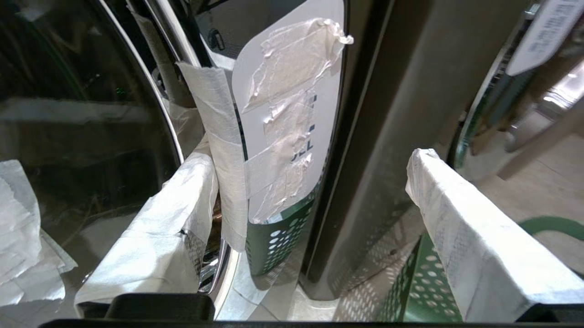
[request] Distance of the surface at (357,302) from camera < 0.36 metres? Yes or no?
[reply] no
